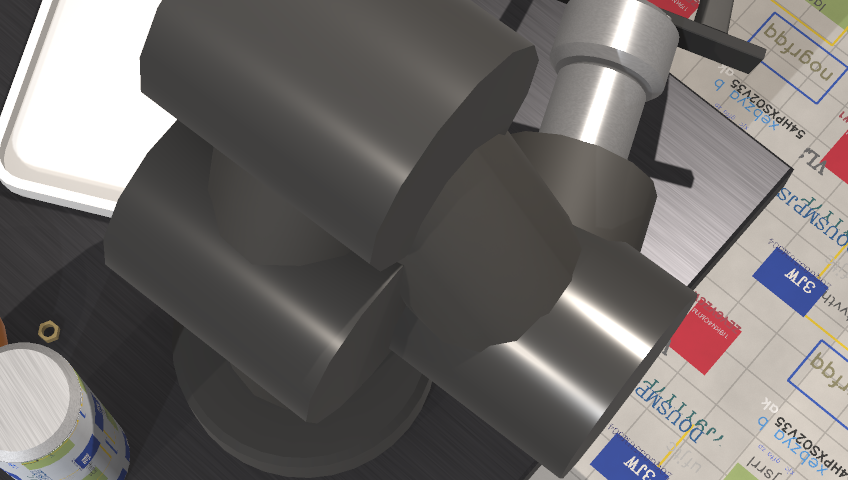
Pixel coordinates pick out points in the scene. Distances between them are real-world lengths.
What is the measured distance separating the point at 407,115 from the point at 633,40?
0.21 meters

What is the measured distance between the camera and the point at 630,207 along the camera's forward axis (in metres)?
0.71

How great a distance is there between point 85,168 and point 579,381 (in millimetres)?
336

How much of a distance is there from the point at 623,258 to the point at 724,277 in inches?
33.24

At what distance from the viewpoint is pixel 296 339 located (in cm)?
64.0

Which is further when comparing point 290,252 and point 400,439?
point 400,439

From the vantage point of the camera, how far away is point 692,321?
150.3 cm

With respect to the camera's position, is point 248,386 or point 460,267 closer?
point 460,267

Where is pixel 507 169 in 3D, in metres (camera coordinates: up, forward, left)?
(0.027, 0.639, -0.032)

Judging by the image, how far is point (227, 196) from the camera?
631 mm

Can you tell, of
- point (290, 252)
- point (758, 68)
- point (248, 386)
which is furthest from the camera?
point (758, 68)

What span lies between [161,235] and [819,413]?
95.5 centimetres

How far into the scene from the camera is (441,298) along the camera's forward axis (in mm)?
655

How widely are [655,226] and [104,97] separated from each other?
0.30 m

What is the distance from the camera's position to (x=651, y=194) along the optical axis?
72.9 centimetres

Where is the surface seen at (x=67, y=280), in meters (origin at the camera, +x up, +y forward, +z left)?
(-0.021, 0.863, 0.187)

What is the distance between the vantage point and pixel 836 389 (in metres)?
1.48

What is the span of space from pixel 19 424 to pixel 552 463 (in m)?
0.23

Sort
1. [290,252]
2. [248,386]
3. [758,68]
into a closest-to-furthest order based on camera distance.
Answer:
[290,252] < [248,386] < [758,68]

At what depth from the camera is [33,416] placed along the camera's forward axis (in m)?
0.70

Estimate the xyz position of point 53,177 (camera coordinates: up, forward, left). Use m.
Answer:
(0.033, 0.879, 0.198)

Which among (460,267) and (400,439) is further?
(400,439)

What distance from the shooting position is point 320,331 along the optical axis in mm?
636
